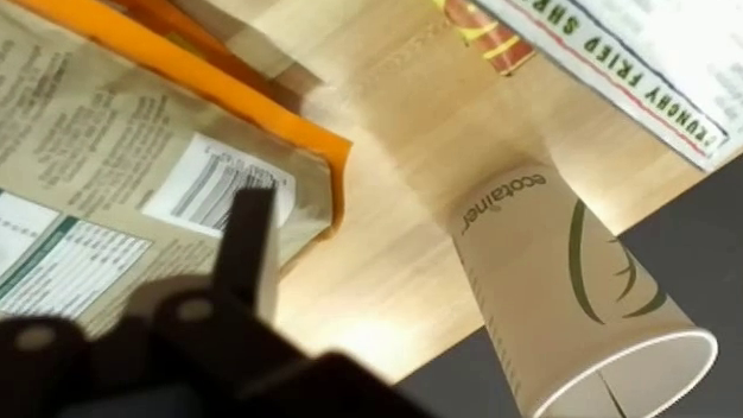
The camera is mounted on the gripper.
Teleop here, how wide is the paper cup so I can set the jaws?
=> Approx. 2.9 inches
Determine the length of the paper cup.
=> Approx. 5.1 inches
Depth estimate for the paper cup, please.
=> Approx. 13.3 inches
